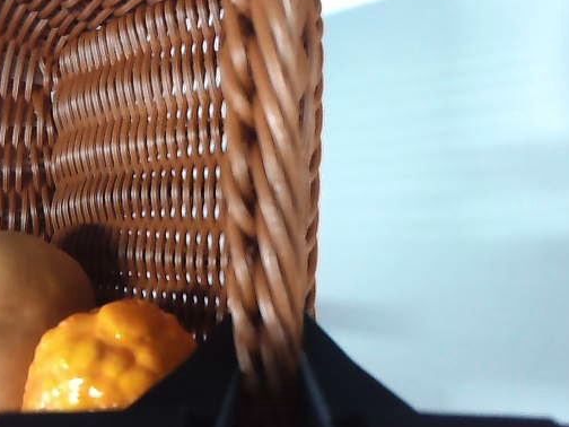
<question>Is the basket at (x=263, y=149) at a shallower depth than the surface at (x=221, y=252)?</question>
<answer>yes</answer>
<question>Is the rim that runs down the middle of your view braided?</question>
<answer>Yes, it's braided.</answer>
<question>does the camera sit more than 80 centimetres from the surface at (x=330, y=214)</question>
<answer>no</answer>
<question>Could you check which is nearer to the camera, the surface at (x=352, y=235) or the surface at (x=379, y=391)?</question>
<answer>the surface at (x=379, y=391)</answer>
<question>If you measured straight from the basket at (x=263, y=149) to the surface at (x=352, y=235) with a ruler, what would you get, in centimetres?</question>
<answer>21.3 centimetres</answer>
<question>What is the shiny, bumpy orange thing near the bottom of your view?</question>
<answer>It looks like a small orange gourd or pumpkin, possibly an artificial one.</answer>
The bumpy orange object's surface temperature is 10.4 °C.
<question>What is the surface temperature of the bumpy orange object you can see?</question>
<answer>Its surface temperature is 10.4 °C.</answer>
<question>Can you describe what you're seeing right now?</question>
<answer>I see the inside and braided rim of a brown woven basket holding a bumpy orange object and a smoother brownish one, with a pale, blurry surface to the right.</answer>
